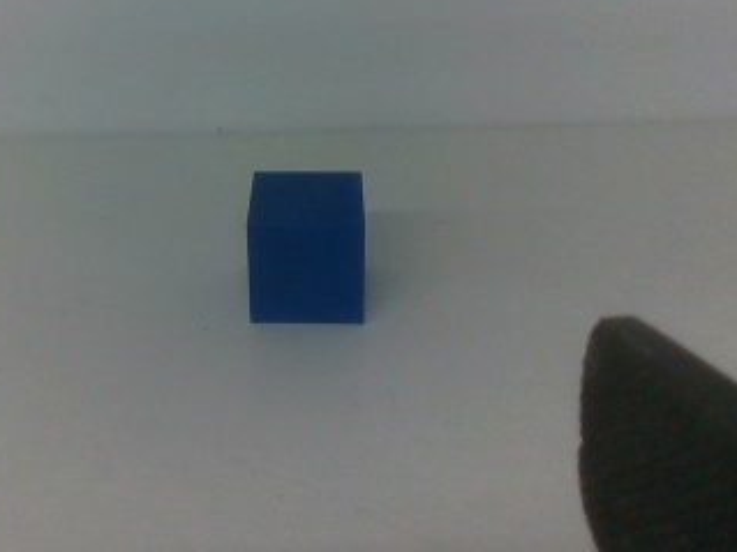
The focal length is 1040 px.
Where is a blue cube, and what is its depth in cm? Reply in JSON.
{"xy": [308, 245], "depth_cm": 43.6}
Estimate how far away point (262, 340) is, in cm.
44.4
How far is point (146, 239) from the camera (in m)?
0.53
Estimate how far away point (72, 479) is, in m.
0.37
